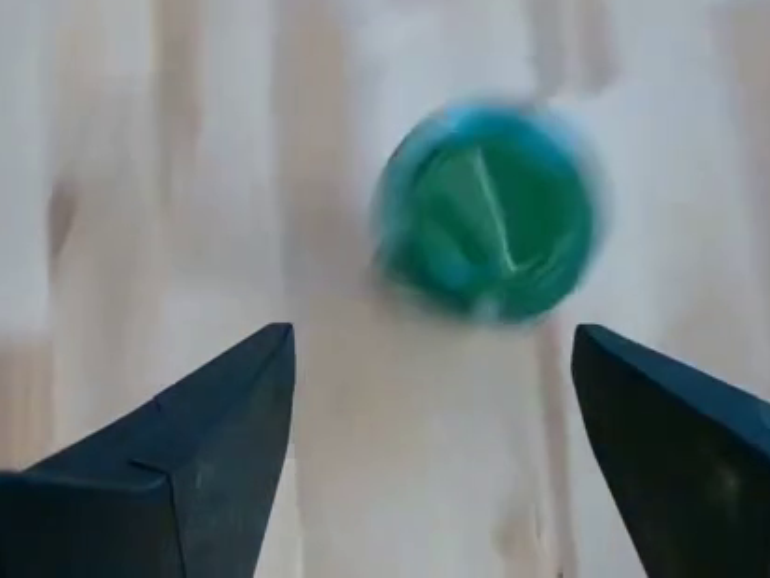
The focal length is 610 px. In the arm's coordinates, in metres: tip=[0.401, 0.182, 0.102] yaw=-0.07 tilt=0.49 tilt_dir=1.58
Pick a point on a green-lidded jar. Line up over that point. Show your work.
Green-lidded jar: pixel (487, 198)
Where the gripper would land: (422, 337)
Error right in the image ≈ 0.010 m
Error up in the image ≈ 0.028 m
Image right, in the arm's axes = (cos(yaw), sin(yaw)) = (cos(-0.07), sin(-0.07)) = (0.998, -0.070)
Image up, in the arm's axes = (-sin(yaw), cos(yaw)) = (0.070, 0.998)
Move = error right × image right + error up × image up = 0.010 × (0.998, -0.070) + 0.028 × (0.070, 0.998) = (0.012, 0.027) m
Goal = tip + move = (0.401, 0.182) + (0.012, 0.027) = (0.413, 0.209) m
Length of the move = √(0.012² + 0.027²) = 0.030 m
Lined up to begin with (within 0.02 m)? 0.030 ≥ 0.02, so no
